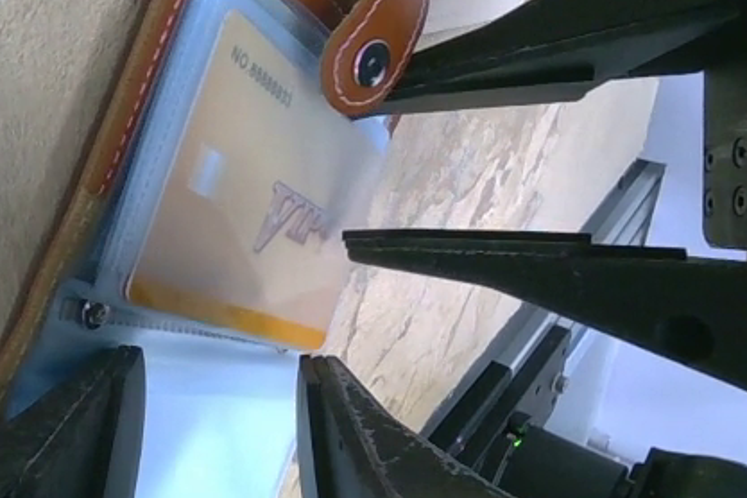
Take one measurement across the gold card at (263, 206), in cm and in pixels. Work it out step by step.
Actual size: about 5.8 cm
Edge pixels: (221, 324), (314, 69)
Size in the image = sqrt((314 - 221)^2 + (324 - 69)^2) = 271 px
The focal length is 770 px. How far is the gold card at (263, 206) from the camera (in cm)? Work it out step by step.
Depth = focal length * actual size / size in the image = 770 * 5.8 / 271 = 16.5 cm
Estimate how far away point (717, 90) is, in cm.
16.0
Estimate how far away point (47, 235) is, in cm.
13.0
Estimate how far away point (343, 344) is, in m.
0.24
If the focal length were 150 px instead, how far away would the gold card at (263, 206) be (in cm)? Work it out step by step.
Depth = focal length * actual size / size in the image = 150 * 5.8 / 271 = 3.2 cm
